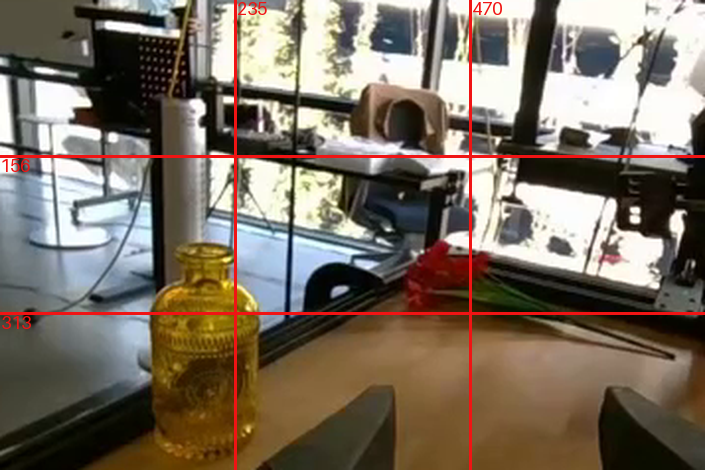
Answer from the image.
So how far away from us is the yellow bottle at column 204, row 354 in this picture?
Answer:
36.8 centimeters
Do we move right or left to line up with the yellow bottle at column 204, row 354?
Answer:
Left
